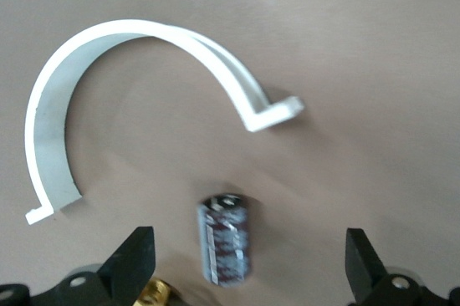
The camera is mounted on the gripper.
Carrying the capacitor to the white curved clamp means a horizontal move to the left in the frame.
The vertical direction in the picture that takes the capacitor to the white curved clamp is up.
